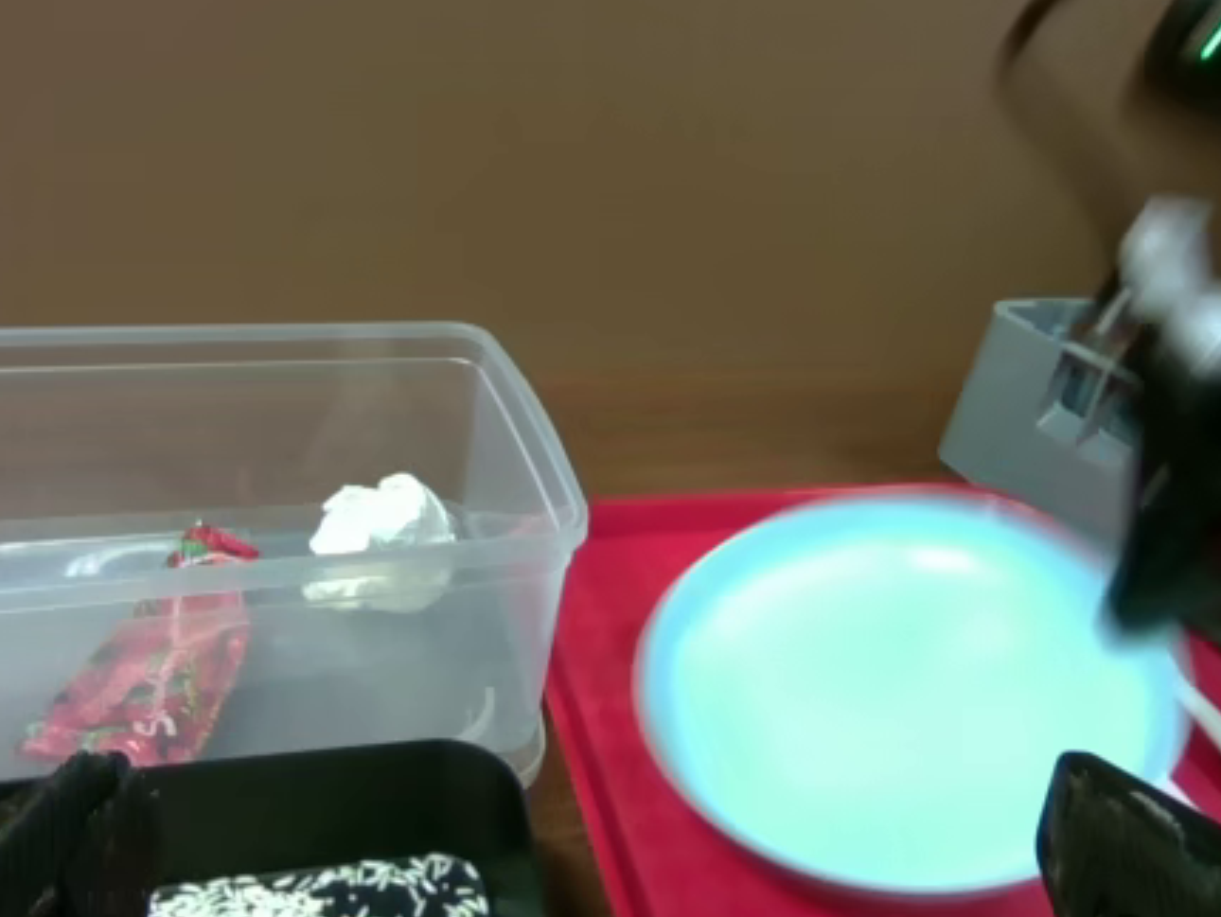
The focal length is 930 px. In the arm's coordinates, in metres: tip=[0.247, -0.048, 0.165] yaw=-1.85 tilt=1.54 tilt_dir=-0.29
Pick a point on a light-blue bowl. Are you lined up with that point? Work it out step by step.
Light-blue bowl: pixel (887, 660)
Where the gripper would land if it went straight down: below the image
Gap right in the image: about 0.140 m
Gap up in the image: about 0.242 m
Image right, in the arm's axes = (cos(yaw), sin(yaw)) = (cos(-1.85), sin(-1.85)) = (-0.276, -0.961)
Image up, in the arm's axes = (-sin(yaw), cos(yaw)) = (0.961, -0.276)
Move = gap right * image right + gap up * image up = 0.140 * (-0.276, -0.961) + 0.242 * (0.961, -0.276) = (0.194, -0.201) m
Goal = tip + move = (0.247, -0.048) + (0.194, -0.201) = (0.441, -0.249) m
Distance to move = sqrt(0.194^2 + (-0.201)^2) = 0.279 m
Lined up (within 0.02 m)? 0.279 >= 0.02, so no
